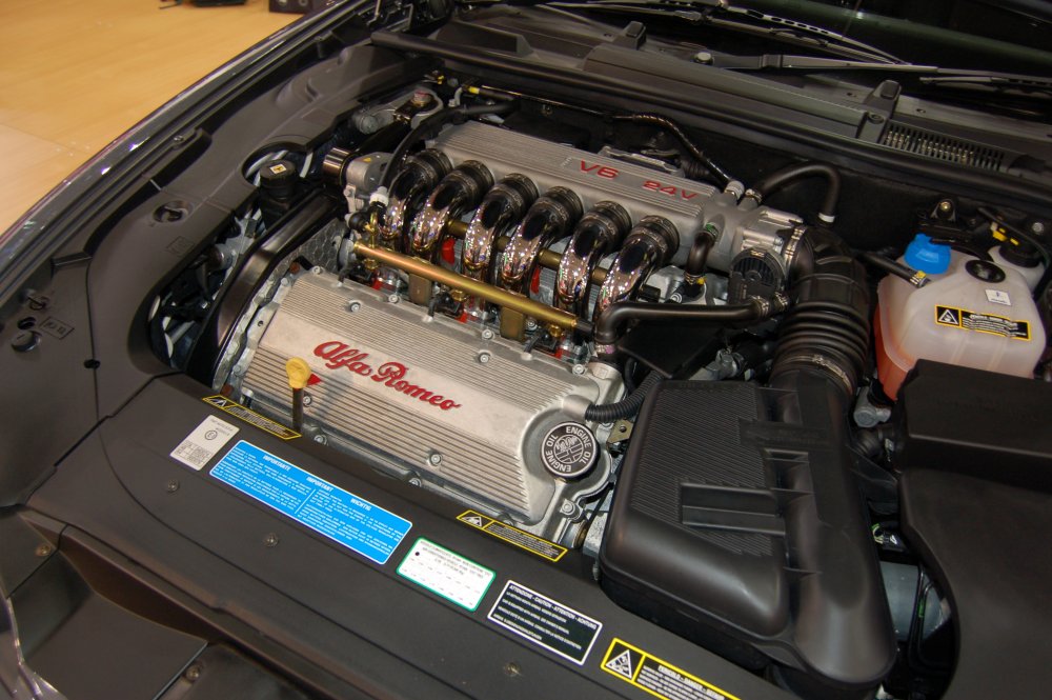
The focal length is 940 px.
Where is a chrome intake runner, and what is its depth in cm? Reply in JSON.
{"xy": [588, 254], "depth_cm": 111.3}
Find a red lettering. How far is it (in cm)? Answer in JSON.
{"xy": [381, 375], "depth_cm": 109.9}
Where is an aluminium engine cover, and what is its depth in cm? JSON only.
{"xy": [427, 398], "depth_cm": 107.2}
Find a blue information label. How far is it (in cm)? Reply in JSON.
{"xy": [311, 501], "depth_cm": 95.8}
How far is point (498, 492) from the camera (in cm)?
101.8
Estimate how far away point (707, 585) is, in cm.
83.4
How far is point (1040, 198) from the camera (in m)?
1.089
